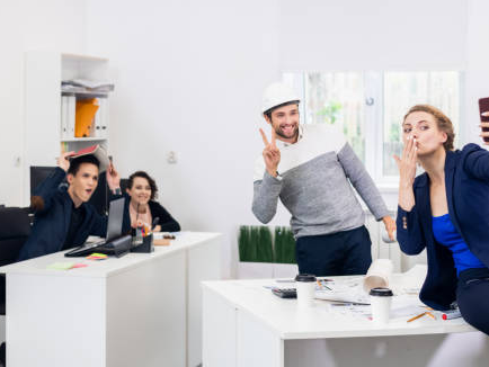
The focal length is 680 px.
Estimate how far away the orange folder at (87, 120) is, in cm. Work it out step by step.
Edge pixels: (87, 98), (84, 137)
Physical size ≈ 29.0 cm
Size in pixels = √((87 - 84)² + (137 - 98)²) = 39 px
Depth = focal length · physical size / size in pixels = 680 · 29.0 / 39 = 505.6 cm
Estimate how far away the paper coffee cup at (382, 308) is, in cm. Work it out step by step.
Edge pixels: (381, 287), (381, 324)
Physical size ≈ 11.9 cm
Size in pixels = 324 - 287 = 37 px
Depth = focal length · physical size / size in pixels = 680 · 11.9 / 37 = 218.7 cm
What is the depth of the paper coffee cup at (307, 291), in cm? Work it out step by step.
Edge pixels: (306, 274), (306, 308)
Physical size ≈ 12.0 cm
Size in pixels = 308 - 274 = 34 px
Depth = focal length · physical size / size in pixels = 680 · 12.0 / 34 = 240.0 cm
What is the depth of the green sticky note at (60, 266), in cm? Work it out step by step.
Edge pixels: (49, 266), (73, 266)
Physical size ≈ 10.7 cm
Size in pixels = 73 - 49 = 24 px
Depth = focal length · physical size / size in pixels = 680 · 10.7 / 24 = 303.2 cm
